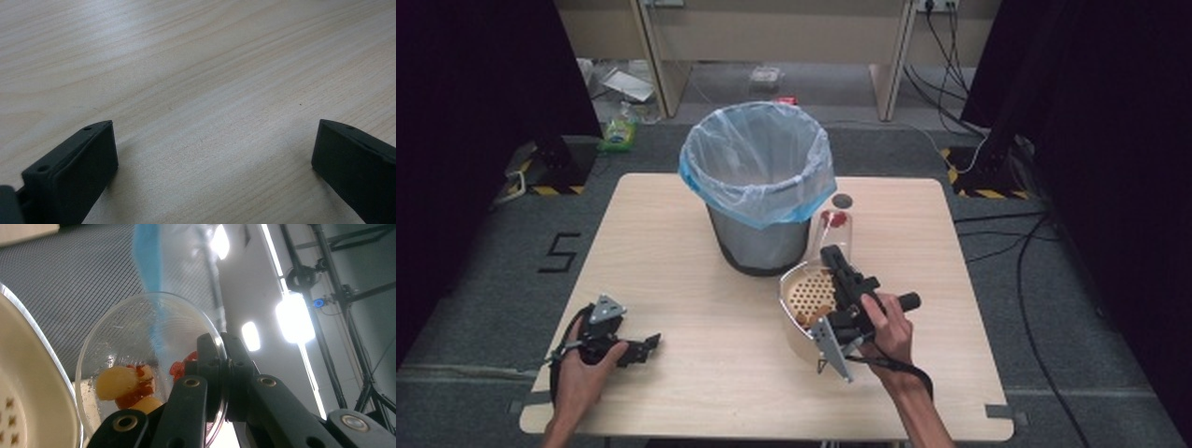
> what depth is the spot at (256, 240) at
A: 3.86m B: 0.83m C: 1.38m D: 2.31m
D
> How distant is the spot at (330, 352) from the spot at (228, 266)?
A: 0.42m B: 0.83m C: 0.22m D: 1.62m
D
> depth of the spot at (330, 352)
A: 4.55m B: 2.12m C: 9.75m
B
